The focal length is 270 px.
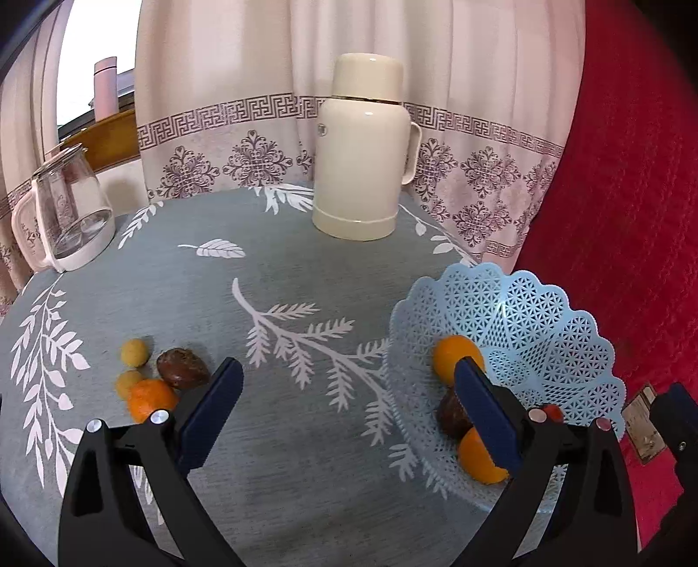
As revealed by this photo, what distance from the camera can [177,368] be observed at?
6.23 inches

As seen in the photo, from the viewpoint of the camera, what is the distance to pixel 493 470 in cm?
10.8

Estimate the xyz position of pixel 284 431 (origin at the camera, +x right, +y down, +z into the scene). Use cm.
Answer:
(-4.2, 9.9, 16.0)

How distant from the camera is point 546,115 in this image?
53.8 cm

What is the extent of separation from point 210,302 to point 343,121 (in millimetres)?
246

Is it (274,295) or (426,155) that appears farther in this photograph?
(426,155)

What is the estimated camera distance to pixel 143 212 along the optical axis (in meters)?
0.391

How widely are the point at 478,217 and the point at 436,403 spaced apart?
26.40 inches

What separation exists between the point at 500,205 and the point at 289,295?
0.778m

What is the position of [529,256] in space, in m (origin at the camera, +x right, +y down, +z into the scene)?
(0.731, -0.116, 0.887)

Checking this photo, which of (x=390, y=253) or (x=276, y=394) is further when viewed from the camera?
(x=390, y=253)

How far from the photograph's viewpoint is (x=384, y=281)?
28.8 cm

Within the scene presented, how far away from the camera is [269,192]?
1.434 feet

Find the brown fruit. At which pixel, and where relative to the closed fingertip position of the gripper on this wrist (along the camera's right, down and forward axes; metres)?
(182, 369), offset (-0.117, 0.025, 0.029)

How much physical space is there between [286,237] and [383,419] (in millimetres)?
257

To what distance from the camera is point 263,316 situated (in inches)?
9.31

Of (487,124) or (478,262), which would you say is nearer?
(478,262)

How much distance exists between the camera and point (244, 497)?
0.120m
